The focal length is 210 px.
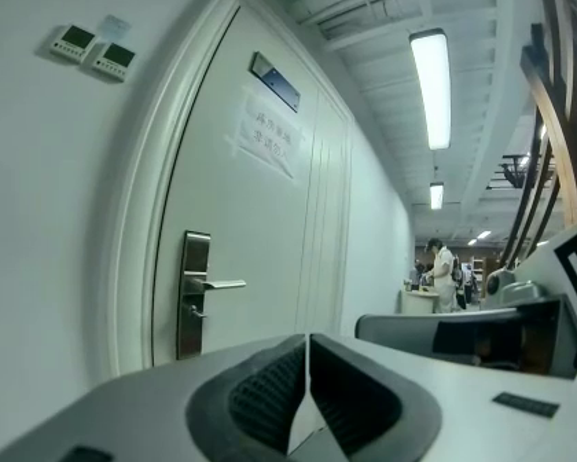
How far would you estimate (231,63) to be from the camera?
1.840 ft

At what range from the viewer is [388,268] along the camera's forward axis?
2.18 metres

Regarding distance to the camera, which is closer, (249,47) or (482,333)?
(482,333)

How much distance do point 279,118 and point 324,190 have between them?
0.41 meters

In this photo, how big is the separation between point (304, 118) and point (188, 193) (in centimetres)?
64.2

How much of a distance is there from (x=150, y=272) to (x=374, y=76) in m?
1.88

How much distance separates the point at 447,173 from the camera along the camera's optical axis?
8.114ft

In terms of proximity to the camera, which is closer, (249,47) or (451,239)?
(249,47)

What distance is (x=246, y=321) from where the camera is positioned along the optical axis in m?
0.63

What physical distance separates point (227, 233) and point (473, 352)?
0.58m

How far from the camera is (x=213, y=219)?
55.0cm

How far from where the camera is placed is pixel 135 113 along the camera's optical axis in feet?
1.23

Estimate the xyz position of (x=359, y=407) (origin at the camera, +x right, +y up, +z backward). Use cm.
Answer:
(2.7, -7.0, -6.3)

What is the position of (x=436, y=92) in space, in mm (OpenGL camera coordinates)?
(930, 904, -999)

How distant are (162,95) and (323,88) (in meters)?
0.91

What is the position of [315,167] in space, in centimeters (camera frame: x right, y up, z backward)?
(12.3, 30.1, -94.2)

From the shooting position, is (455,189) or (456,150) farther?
(455,189)

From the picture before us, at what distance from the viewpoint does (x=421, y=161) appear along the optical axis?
2.37m

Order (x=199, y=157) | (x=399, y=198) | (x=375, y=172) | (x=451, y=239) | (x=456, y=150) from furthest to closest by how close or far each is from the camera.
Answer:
(x=451, y=239) > (x=399, y=198) > (x=456, y=150) > (x=375, y=172) > (x=199, y=157)

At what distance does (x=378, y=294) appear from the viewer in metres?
1.91

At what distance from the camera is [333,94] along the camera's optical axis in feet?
3.49

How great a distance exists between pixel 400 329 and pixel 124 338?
50.5cm

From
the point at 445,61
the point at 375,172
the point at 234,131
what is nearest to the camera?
the point at 234,131
